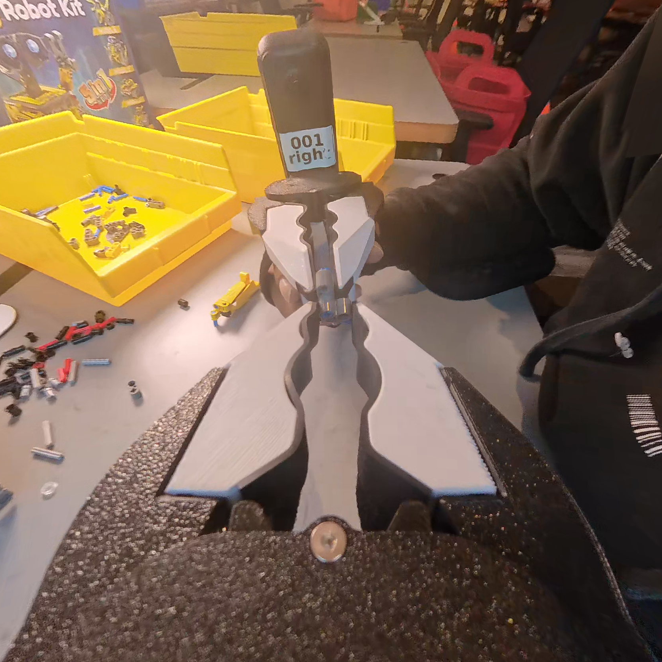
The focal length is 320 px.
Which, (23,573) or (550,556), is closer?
(550,556)

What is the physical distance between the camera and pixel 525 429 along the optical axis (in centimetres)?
25.2

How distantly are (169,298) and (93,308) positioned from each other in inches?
2.95

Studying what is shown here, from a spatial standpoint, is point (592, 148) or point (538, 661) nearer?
point (538, 661)

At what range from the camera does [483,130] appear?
882mm

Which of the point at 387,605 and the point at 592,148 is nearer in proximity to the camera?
the point at 387,605

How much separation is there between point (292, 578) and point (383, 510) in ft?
0.619

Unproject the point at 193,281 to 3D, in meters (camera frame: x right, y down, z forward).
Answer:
(-0.160, -0.057, 0.378)

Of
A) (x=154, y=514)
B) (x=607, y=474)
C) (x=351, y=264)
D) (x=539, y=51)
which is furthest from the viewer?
(x=539, y=51)

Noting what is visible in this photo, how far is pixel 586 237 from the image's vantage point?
0.334m

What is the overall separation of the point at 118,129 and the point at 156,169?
0.213ft

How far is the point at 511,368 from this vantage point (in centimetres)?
29.4

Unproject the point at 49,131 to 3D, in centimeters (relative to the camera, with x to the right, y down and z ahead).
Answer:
(-38.9, -27.6, 45.9)

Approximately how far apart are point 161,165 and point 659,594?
1.966 feet

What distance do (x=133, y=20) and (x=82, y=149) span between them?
462 millimetres

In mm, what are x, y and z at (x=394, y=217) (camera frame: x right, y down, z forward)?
(66, -116, 331)

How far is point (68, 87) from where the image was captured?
491mm

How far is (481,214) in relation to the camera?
345mm

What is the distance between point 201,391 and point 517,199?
1.236ft

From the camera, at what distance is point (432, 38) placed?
2716mm

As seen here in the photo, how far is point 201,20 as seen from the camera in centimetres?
77.5

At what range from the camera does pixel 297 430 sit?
7.5 centimetres

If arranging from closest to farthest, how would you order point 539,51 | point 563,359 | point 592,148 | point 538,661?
1. point 538,661
2. point 563,359
3. point 592,148
4. point 539,51
